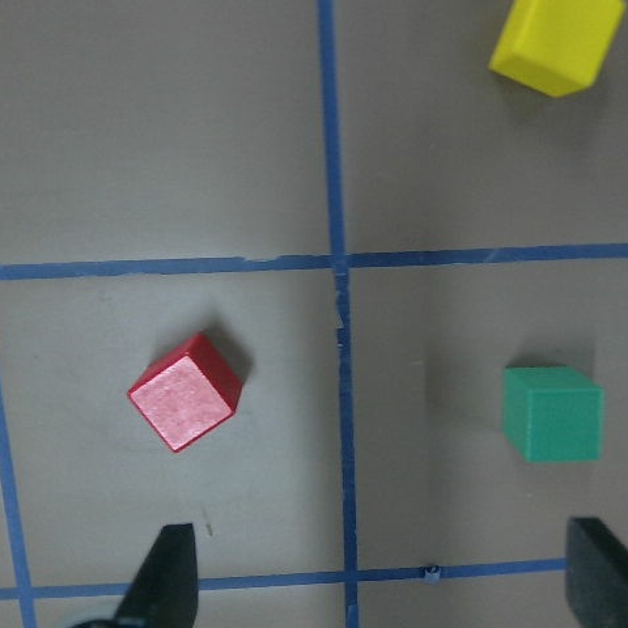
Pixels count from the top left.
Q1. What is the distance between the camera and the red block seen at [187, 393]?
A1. 36.8 cm

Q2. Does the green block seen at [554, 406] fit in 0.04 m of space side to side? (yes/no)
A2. no

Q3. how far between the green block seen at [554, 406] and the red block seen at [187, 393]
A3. 22.9 cm

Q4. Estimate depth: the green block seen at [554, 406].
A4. 38.4 cm

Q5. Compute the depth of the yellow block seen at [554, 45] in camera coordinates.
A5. 34.3 cm

